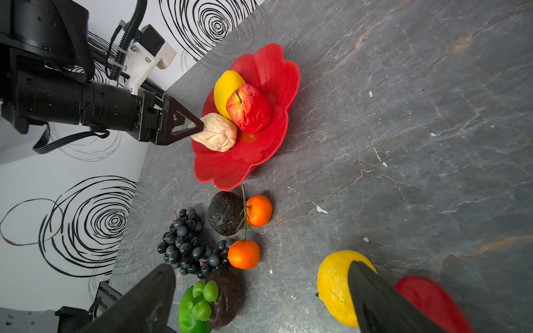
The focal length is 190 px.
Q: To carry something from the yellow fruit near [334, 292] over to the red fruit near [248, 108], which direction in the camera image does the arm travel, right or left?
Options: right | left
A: left
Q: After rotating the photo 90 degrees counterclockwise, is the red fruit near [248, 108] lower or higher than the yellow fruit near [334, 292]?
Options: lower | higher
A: lower
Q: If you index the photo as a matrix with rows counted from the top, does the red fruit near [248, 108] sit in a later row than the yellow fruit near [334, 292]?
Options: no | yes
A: no
